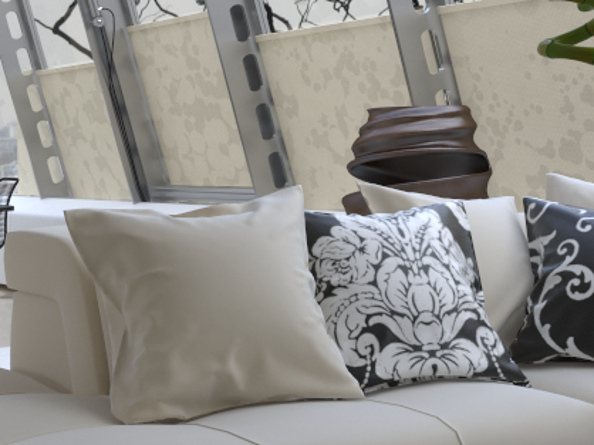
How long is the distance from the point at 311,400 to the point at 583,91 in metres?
2.97

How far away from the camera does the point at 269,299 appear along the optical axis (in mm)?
2842

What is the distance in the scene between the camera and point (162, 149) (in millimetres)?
8554

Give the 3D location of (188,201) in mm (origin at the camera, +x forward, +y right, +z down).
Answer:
(8304, -720, -141)

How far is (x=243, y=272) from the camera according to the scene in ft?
9.36

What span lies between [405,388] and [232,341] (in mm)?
476

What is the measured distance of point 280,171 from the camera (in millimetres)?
7520

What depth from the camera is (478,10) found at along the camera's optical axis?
19.0ft

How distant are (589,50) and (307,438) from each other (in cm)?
119

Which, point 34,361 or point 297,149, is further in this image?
point 297,149

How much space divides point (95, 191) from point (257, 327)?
6.96 m

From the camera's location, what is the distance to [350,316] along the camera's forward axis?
9.94 ft

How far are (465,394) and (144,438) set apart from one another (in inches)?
32.1

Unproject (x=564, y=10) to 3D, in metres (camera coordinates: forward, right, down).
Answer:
(5.40, 1.13, -0.90)

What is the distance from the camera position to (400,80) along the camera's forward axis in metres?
6.38

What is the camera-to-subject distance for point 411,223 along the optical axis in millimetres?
3223

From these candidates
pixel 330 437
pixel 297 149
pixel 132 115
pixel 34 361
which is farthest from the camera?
pixel 132 115

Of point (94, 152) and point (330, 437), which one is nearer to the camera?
point (330, 437)

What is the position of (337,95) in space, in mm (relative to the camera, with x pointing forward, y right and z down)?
(6829, 217, -686)

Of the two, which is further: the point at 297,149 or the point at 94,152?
the point at 94,152

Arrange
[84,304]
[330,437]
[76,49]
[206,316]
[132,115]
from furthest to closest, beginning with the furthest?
[76,49] → [132,115] → [84,304] → [206,316] → [330,437]

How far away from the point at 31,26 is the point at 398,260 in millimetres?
7145

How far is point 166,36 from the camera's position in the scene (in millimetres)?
8009
